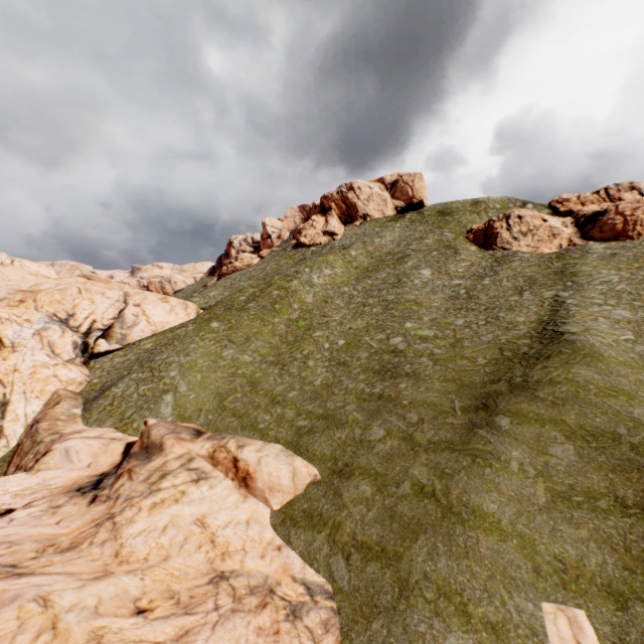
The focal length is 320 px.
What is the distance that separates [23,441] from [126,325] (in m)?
18.3

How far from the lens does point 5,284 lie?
108ft

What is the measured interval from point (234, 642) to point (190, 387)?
67.7 ft

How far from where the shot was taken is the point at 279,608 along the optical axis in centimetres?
997

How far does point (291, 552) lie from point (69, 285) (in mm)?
37046

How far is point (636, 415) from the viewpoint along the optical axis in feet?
47.9

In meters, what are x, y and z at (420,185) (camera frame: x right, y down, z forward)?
(24.03, -33.40, 78.88)

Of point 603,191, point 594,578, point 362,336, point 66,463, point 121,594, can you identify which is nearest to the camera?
point 121,594

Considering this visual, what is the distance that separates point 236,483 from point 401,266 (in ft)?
131

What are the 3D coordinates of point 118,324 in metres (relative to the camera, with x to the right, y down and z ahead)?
(-24.07, 0.30, 38.03)

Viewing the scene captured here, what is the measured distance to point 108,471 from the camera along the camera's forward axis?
59.7 feet

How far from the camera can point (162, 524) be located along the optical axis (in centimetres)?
1266

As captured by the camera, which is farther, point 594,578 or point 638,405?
point 638,405

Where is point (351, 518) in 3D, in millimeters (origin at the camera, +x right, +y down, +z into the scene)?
(1234, 8176, 13383)

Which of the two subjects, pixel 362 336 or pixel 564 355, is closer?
pixel 564 355

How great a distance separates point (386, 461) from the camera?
1616cm

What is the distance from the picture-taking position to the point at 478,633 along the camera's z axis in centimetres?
895

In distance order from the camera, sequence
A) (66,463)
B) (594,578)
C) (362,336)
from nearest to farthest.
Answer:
(594,578)
(66,463)
(362,336)

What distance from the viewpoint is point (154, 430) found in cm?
1884

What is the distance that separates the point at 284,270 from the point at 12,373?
47256 mm

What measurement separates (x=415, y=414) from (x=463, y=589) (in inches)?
388

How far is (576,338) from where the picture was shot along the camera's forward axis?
2089 cm

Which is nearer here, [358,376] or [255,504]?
[255,504]
